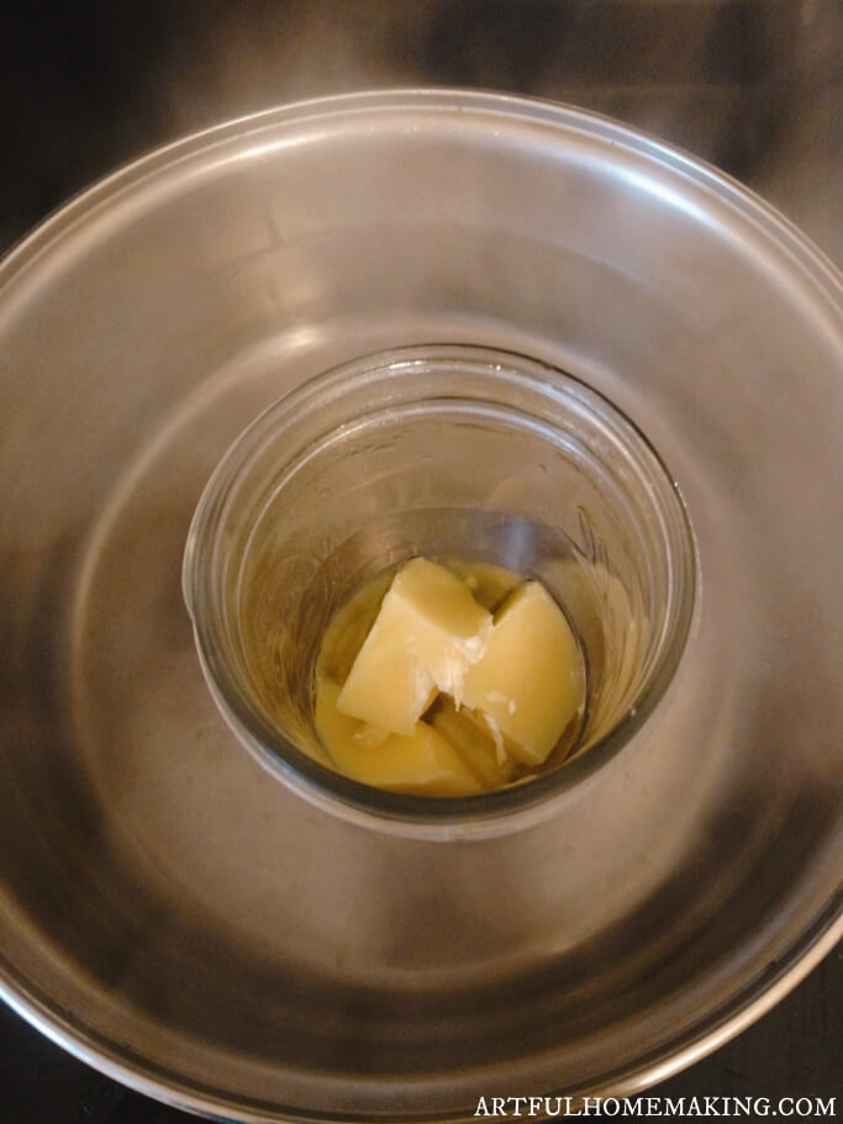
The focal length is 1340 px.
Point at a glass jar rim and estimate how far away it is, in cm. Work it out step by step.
Location: (368, 796)
Edges: (401, 833), (460, 344)
Apparent size = √((460 - 401)² + (833 - 344)²) = 493 px
True size ≈ 8.1 cm
Distance from the camera = focal length × true size / apparent size = 1340 × 8.1 / 493 = 22.0 cm
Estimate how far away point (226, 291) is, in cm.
29.4
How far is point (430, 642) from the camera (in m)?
0.241
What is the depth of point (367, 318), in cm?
29.8
